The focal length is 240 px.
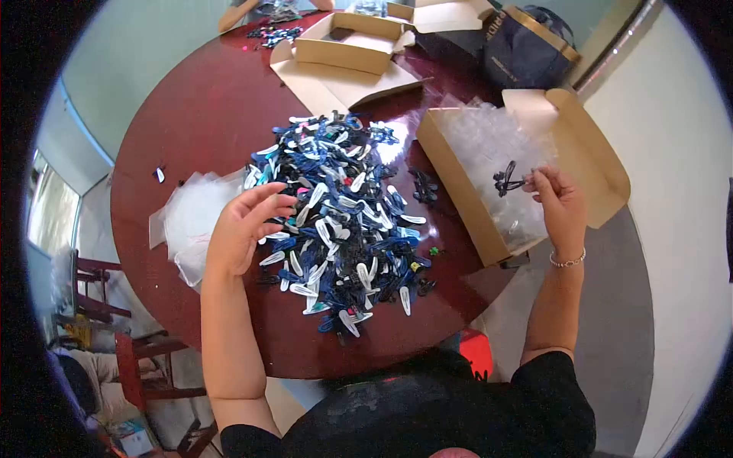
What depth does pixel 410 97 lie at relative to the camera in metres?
0.499

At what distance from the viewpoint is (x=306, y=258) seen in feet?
1.135

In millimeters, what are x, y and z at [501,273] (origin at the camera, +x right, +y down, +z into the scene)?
(243, 94, 449)

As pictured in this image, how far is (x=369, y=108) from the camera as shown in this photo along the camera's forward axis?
484 millimetres

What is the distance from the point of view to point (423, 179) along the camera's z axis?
45.9 centimetres

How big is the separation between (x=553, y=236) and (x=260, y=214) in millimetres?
357

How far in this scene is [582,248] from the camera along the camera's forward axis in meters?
0.229

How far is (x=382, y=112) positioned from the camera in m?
0.492

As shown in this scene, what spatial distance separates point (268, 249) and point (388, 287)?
203 mm

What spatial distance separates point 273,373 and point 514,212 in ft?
1.733

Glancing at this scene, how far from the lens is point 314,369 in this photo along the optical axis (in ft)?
1.087

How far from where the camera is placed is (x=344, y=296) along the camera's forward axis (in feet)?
1.112

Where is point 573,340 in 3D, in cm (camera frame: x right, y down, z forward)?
(30.2, 18.0, 25.6)

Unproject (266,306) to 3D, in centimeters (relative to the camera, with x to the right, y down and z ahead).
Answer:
(-19.2, 12.4, 32.8)

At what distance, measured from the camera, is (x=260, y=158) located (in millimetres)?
396

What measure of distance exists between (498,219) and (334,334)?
0.344m
